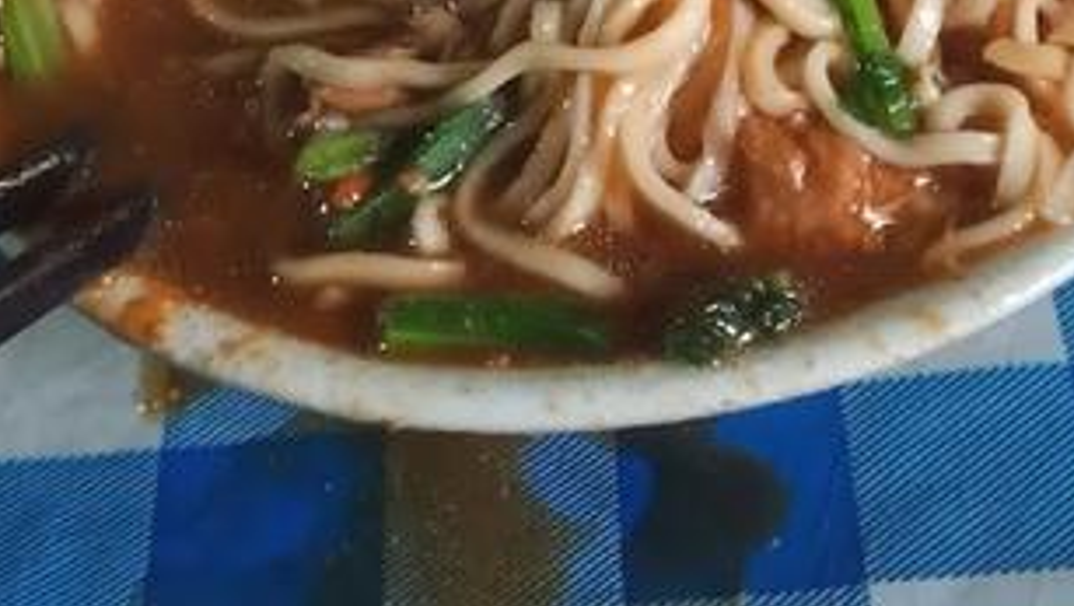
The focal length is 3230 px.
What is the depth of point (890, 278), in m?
0.439
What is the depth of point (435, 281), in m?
0.447
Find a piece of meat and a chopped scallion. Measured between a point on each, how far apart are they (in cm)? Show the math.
Piece of meat: pixel (816, 190), depth: about 44.8 cm
Chopped scallion: pixel (491, 324), depth: about 43.8 cm
Difference across the image: about 4.8 cm
Depth difference = 44.8 - 43.8 = 1.0 cm
Distance = sqrt(difference across the image^2 + depth difference^2) = sqrt(4.8^2 + 1.0^2) = 4.9 cm
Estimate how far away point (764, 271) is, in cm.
44.1
